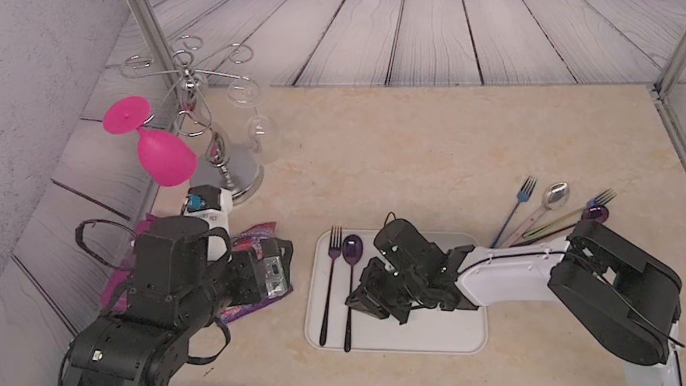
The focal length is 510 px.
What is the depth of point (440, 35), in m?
1.16
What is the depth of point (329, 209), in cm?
102.8
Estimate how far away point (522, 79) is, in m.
1.26
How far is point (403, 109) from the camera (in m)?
1.20
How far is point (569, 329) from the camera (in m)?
0.87
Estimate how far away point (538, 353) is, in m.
0.84
